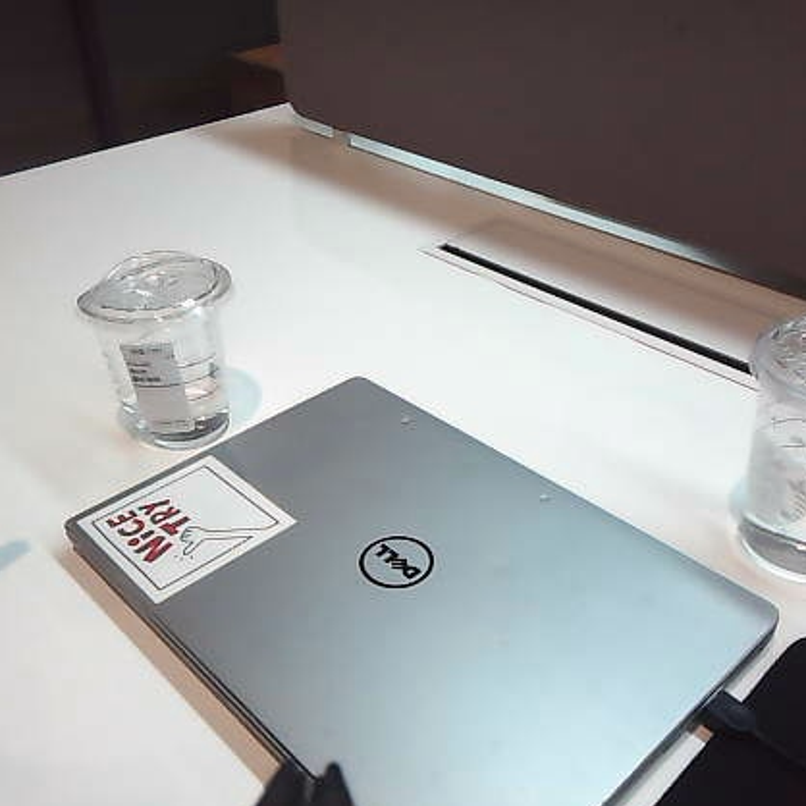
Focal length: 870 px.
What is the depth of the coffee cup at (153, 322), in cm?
56.9
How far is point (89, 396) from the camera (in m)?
0.65
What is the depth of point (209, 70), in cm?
296.9
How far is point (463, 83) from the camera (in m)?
0.91
